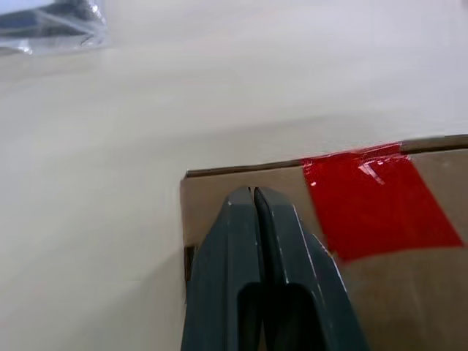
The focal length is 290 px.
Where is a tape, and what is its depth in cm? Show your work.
Pixel: (377, 197)
Endpoints: (316, 214), (432, 194)
Size in the image = sqrt((432 - 316)^2 + (214 - 194)^2) = 118 px
Physical size ≈ 4.2 cm
Depth = focal length * physical size / size in the image = 290 * 4.2 / 118 = 10.3 cm
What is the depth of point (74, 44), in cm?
24.5
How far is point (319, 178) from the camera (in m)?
0.105
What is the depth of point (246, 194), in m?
0.088
